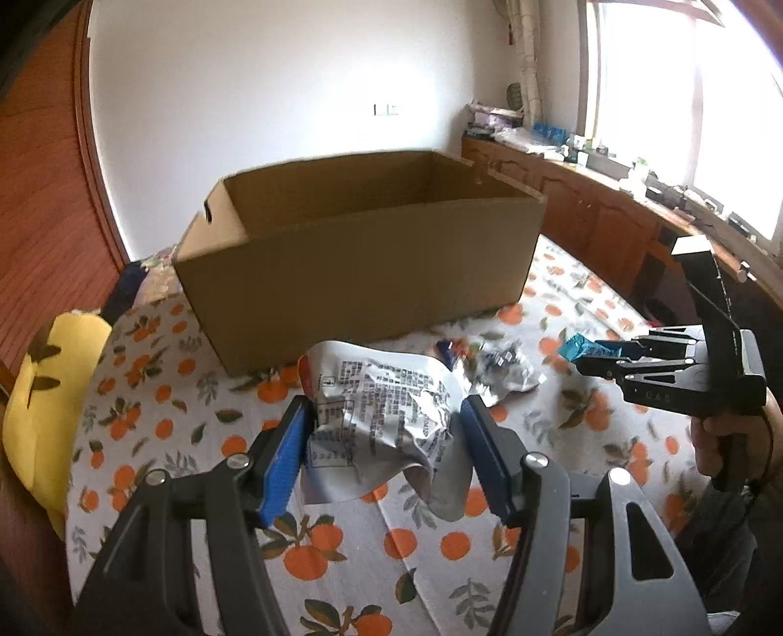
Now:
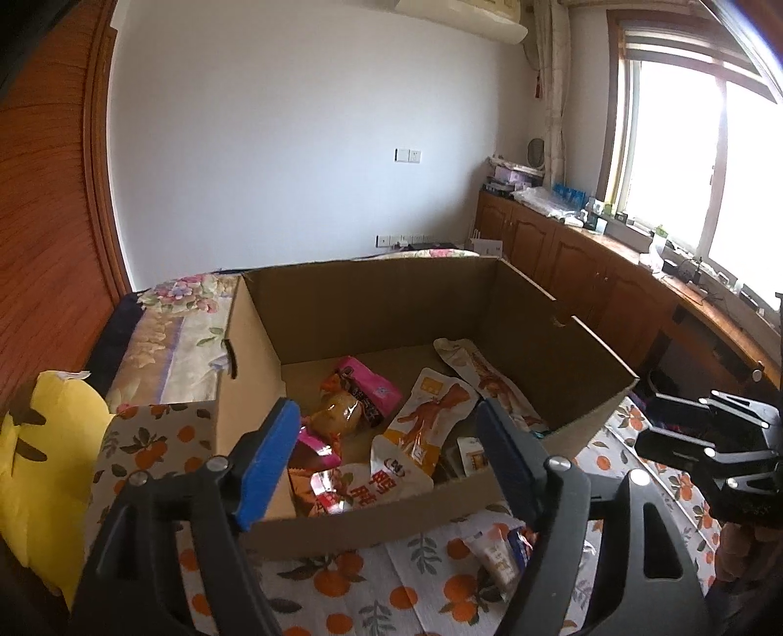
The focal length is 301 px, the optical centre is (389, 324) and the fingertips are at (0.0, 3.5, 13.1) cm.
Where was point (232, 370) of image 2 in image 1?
[208, 218]
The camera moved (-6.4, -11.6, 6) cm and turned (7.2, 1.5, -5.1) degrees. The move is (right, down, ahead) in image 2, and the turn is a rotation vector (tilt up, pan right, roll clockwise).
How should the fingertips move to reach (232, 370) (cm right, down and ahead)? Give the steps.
In image 1: (208, 218)
Lens distortion: too large to triangulate
Estimated depth ~ 18.4 cm
Right of the camera ~ -10.7 cm
Down from the camera ~ 3.1 cm
Offset = (right, down, depth) - fingertips = (-10.7, 3.1, 18.4) - (0.0, 3.5, 13.1) = (-10.7, -0.4, 5.3) cm
Would the fingertips close on that exact spot? no
